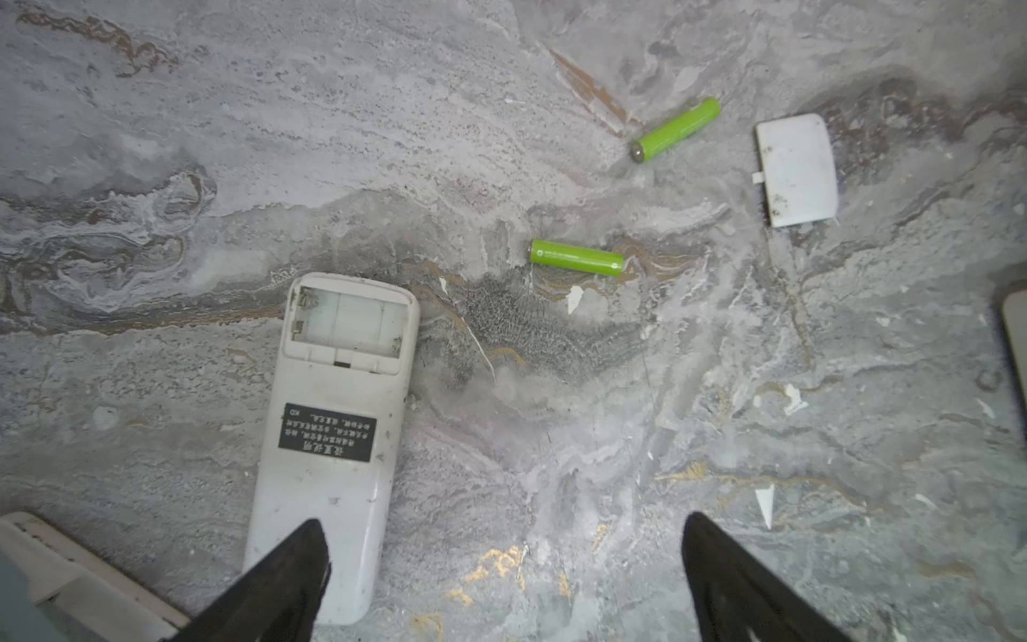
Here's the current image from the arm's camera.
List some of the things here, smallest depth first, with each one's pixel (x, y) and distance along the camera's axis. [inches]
1. white plastic object: [330, 449], 5.7 in
2. green battery: [542, 252], 6.4 in
3. green battery: [656, 142], 6.5 in
4. white plastic object: [798, 175], 6.8 in

